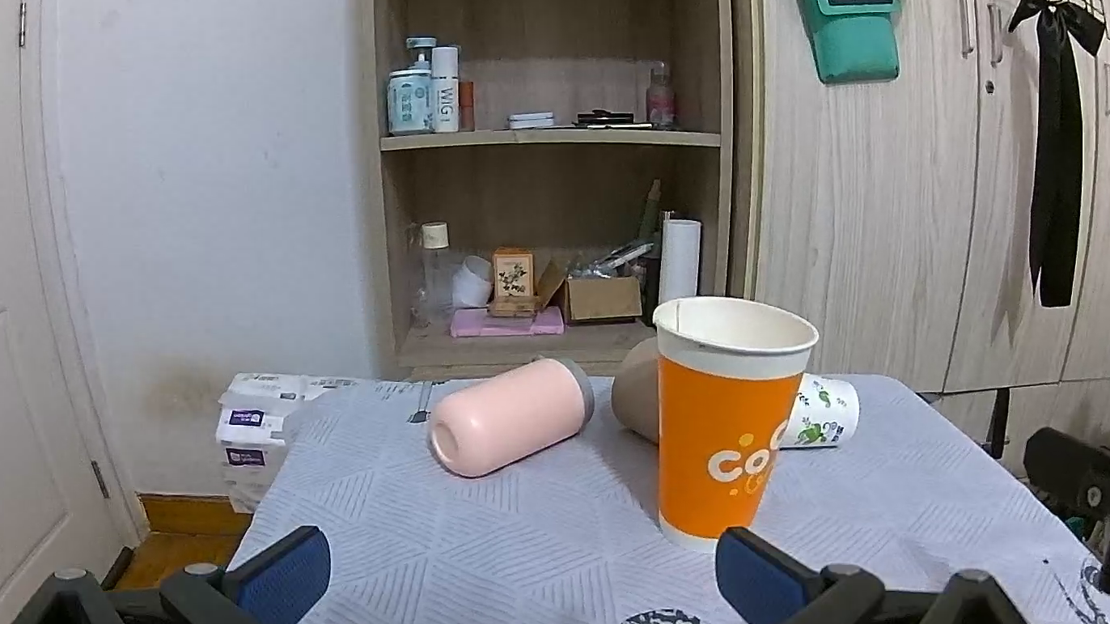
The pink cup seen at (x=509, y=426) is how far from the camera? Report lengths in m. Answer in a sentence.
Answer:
The pink cup seen at (x=509, y=426) appears at a camera distance of 0.410 m.
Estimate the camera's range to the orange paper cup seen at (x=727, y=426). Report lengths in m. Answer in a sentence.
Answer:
The orange paper cup seen at (x=727, y=426) has a depth from the camera of 0.296 m.
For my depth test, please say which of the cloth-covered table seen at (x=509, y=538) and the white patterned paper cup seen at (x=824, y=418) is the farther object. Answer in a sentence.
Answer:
Of the cloth-covered table seen at (x=509, y=538) and the white patterned paper cup seen at (x=824, y=418), the more remote from the camera is the white patterned paper cup.
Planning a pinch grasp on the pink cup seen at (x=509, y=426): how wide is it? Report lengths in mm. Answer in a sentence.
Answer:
A gripper closing on the pink cup seen at (x=509, y=426) needs an opening of about 61 mm.
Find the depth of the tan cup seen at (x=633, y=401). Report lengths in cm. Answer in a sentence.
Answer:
From the lens, the tan cup seen at (x=633, y=401) is about 43.5 cm away.
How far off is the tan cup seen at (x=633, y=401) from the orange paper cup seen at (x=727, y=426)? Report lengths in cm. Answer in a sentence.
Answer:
Going straight from the orange paper cup seen at (x=727, y=426) to the tan cup seen at (x=633, y=401) covers 14.1 cm.
